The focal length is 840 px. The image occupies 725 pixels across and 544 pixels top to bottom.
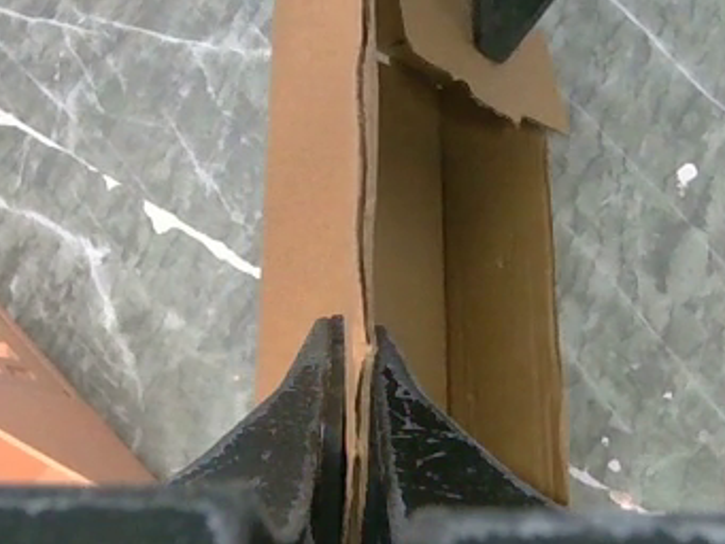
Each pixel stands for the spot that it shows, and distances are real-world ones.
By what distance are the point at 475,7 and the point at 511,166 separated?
0.065 metres

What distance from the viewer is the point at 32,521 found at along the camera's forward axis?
40 mm

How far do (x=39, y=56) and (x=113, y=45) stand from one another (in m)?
0.048

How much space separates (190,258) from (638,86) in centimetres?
20.4

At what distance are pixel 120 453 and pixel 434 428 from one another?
0.903 feet

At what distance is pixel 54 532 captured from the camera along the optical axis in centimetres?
4.0

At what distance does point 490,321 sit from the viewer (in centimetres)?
30.6

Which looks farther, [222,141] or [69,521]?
[222,141]

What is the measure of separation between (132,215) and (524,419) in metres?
0.207

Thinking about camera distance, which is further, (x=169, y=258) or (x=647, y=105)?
(x=169, y=258)

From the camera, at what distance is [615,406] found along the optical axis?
299mm

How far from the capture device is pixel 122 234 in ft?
1.280

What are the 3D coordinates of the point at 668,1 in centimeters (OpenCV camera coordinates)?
(12.3, -10.9, 33.0)

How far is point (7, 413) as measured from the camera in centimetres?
31.0

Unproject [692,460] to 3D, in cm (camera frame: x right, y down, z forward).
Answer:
(11.3, 6.4, 28.7)

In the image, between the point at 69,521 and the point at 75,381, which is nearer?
the point at 69,521

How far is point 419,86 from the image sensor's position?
0.323 m

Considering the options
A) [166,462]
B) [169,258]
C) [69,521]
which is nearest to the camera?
[69,521]

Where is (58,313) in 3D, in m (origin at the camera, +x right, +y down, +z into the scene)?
(-0.143, 0.019, 0.392)

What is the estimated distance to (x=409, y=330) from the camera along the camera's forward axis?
29.9 centimetres

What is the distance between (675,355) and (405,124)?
0.129 m

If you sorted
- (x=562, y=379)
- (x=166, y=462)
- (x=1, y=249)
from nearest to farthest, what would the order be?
(x=562, y=379), (x=166, y=462), (x=1, y=249)

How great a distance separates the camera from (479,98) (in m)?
0.270
